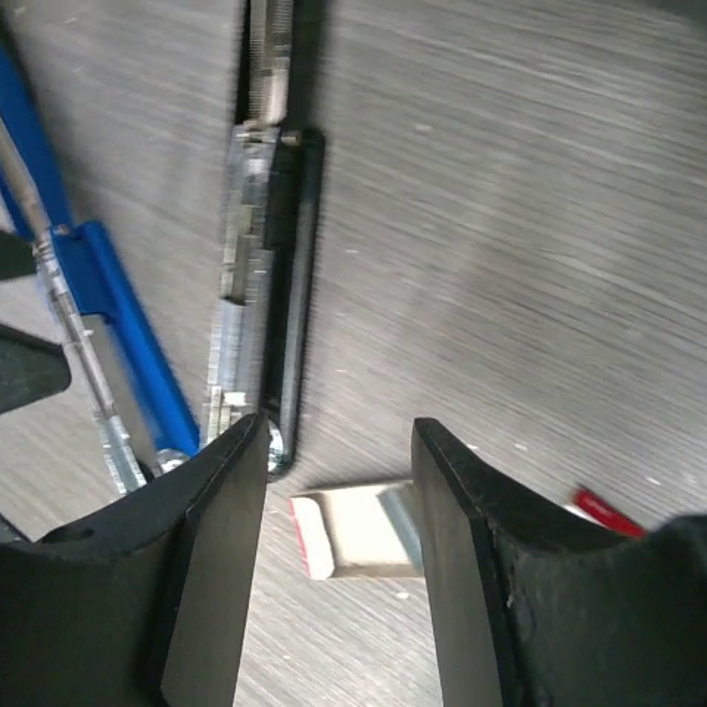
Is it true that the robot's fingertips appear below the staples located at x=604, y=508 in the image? no
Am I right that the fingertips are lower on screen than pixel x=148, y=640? no
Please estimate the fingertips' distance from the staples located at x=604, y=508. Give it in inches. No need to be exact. 4
